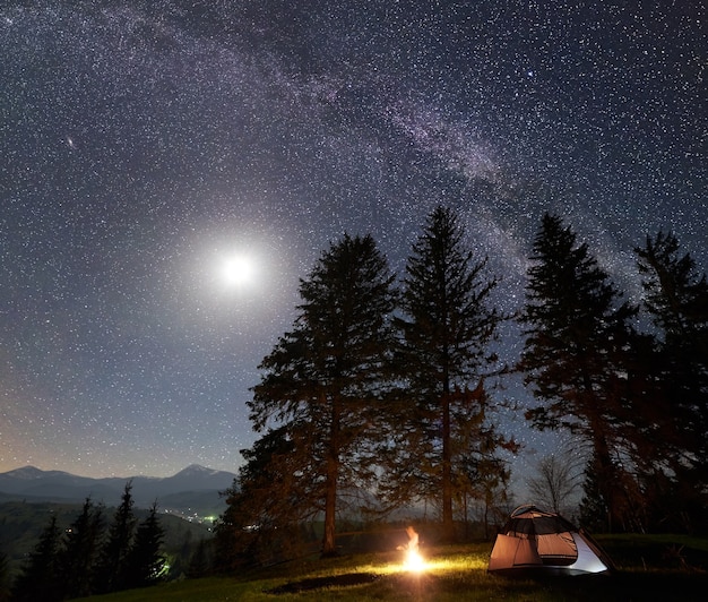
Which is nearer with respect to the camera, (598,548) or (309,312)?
(598,548)

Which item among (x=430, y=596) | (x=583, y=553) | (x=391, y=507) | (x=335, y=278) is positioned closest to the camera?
(x=430, y=596)

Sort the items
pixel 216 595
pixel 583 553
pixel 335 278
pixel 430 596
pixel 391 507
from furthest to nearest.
1. pixel 335 278
2. pixel 391 507
3. pixel 216 595
4. pixel 583 553
5. pixel 430 596

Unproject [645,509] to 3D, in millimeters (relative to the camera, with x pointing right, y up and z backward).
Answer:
(13496, -9670, -18453)

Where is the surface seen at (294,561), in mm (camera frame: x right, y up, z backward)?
(-2579, -11324, -17297)

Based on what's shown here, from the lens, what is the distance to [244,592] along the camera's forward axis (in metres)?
12.7

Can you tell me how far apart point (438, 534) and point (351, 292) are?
1117 cm

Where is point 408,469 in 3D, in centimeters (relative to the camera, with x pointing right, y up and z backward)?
(234, -717, -1700)

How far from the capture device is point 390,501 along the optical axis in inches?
650

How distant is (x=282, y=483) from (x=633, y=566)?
11.6 m

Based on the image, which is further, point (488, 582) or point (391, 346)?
point (391, 346)

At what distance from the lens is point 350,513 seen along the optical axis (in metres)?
16.6

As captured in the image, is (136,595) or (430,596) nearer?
(430,596)

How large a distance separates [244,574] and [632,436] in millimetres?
18075

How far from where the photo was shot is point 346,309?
62.5ft

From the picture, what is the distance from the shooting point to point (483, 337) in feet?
61.7

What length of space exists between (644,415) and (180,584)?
24.1 m

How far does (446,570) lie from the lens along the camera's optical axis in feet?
37.2

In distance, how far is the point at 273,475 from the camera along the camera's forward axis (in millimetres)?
16625

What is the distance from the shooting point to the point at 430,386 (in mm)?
18469

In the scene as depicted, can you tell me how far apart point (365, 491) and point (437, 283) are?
10.5 metres

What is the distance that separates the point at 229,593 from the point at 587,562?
1090 centimetres

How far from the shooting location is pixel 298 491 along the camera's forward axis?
1616 cm
